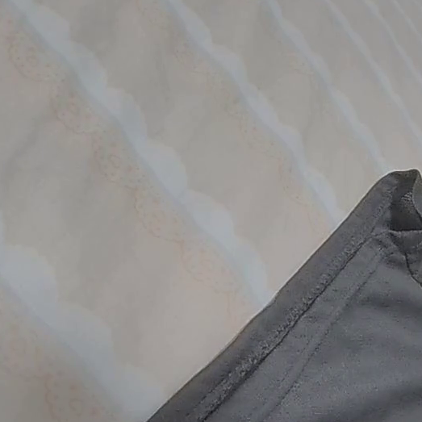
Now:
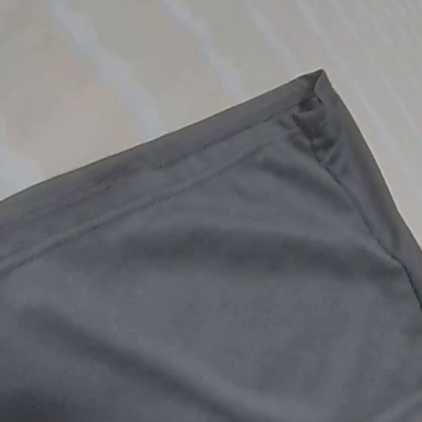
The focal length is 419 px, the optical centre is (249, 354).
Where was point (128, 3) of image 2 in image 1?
[213, 117]
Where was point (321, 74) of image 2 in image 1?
[415, 175]
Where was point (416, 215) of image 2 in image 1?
out of view
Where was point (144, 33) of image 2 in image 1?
[236, 158]
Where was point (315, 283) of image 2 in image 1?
[412, 421]
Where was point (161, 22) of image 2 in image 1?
[250, 138]
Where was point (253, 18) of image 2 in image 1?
[336, 103]
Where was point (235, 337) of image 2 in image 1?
out of view
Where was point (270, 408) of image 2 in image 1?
out of view
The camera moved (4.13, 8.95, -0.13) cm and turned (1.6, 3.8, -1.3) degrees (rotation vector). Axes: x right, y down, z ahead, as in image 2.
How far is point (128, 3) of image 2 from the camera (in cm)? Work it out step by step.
In image 1: (213, 117)
Lens distortion: too large to triangulate
Depth by eye ≈ 19.0 cm
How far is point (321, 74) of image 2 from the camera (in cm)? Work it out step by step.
In image 1: (415, 175)
Lens distortion: too large to triangulate
Depth by eye ≈ 25.3 cm
